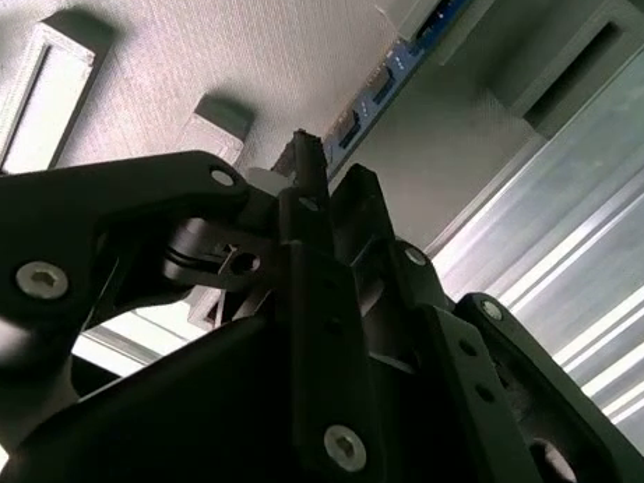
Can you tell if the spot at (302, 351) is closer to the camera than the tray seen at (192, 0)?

yes

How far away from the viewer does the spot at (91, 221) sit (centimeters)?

8 cm

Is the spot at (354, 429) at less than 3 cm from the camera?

no

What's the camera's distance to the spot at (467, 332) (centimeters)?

10 cm

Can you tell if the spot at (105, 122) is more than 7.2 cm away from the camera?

yes

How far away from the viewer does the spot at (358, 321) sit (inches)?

4 in

